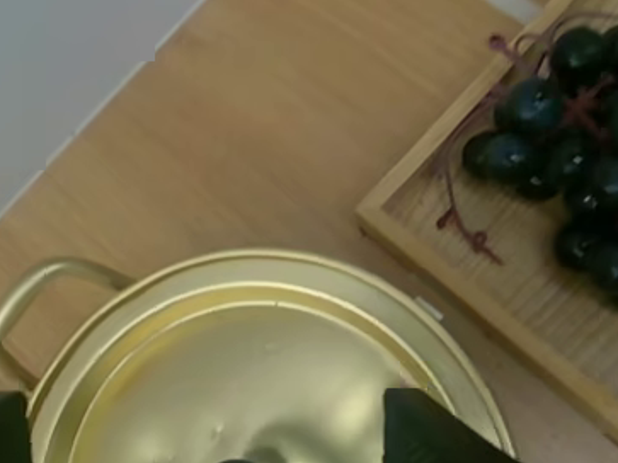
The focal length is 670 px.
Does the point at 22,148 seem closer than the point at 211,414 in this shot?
No

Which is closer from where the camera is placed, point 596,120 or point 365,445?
point 365,445

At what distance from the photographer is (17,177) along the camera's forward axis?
33.4 cm

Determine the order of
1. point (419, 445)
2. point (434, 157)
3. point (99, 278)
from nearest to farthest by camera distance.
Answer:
point (419, 445), point (99, 278), point (434, 157)

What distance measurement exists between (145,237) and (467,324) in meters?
0.156

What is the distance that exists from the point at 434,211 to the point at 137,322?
13.5 centimetres

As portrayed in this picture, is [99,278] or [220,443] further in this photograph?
[99,278]

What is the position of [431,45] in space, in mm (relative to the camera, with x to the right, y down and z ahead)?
(59, -89, 324)

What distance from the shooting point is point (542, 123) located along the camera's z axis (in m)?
0.251

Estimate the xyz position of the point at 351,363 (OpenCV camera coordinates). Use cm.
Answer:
(1.4, 4.4, 21.8)

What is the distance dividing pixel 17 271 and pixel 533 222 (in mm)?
247

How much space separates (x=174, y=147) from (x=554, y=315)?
0.636 feet

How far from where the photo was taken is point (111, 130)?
0.343 meters

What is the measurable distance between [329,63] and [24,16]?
0.142m

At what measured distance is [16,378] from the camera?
0.230m

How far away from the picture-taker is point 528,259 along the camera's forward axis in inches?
10.92

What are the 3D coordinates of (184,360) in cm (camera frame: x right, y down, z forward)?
(-4.4, 4.5, 23.0)

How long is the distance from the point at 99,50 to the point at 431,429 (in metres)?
0.280

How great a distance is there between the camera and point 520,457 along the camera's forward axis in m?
0.265

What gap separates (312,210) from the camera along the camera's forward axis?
0.311m

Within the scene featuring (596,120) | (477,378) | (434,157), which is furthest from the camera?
(434,157)

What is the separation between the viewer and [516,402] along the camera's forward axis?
271 mm

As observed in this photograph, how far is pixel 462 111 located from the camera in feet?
0.935
